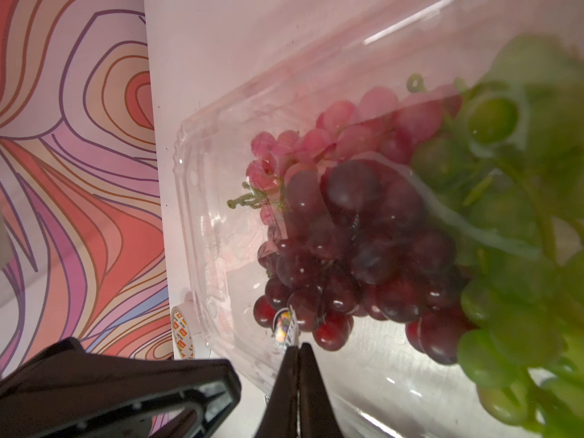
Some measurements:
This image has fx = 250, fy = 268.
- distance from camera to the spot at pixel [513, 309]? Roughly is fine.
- 8 cm
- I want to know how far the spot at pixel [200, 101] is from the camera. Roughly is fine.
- 31 cm
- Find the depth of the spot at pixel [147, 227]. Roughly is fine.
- 52 cm
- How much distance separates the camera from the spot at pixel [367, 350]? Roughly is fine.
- 18 cm
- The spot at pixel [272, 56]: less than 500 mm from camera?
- Yes
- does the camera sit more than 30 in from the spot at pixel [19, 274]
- No
